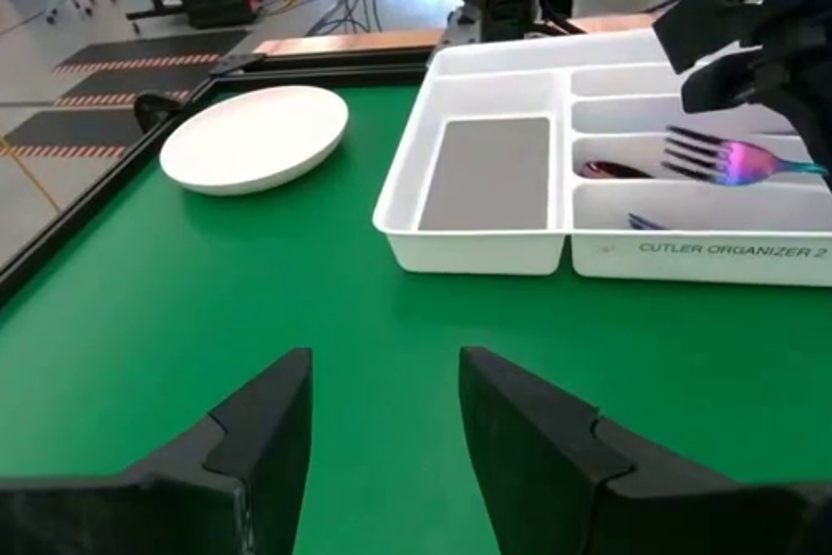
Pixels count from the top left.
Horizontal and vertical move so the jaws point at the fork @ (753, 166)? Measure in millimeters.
Move the gripper 221 millimetres right and 17 millimetres up.
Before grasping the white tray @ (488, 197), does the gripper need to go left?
No.
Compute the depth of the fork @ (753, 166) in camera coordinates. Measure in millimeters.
Its depth is about 300 millimetres.
